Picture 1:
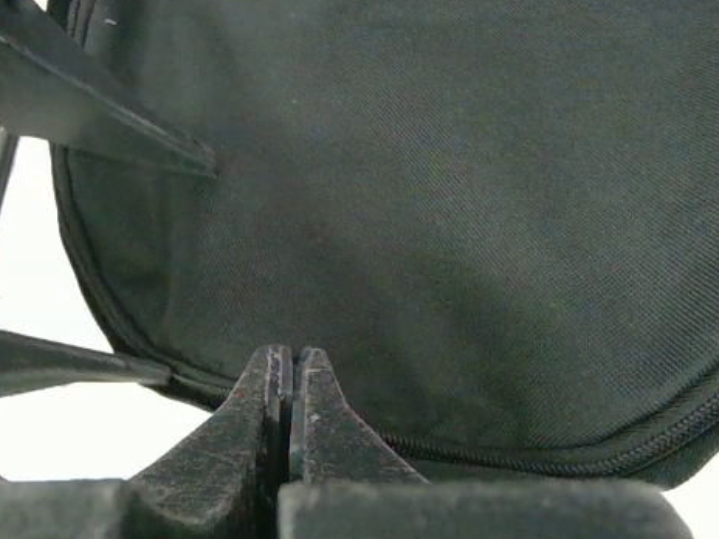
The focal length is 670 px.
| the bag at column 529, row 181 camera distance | 9 in |
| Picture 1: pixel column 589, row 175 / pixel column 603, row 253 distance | 1 in |
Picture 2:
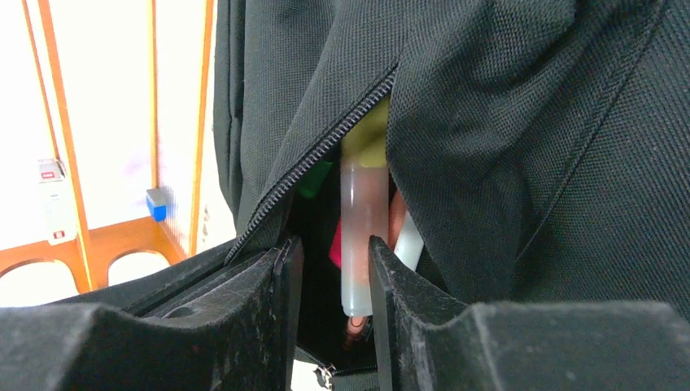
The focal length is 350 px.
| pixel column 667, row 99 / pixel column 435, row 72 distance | 3 in |
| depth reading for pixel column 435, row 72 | 4 in |
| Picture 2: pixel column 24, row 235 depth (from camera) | 22 in |
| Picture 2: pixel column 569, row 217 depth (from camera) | 5 in |
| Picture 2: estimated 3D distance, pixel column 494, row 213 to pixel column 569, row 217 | 1 in |
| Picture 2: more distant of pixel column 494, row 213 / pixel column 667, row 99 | pixel column 494, row 213 |
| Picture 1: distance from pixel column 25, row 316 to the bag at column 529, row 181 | 13 in |
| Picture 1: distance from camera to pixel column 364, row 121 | 10 in |
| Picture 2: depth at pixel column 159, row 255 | 25 in |
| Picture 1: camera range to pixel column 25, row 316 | 16 in |
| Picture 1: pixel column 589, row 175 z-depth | 8 in |
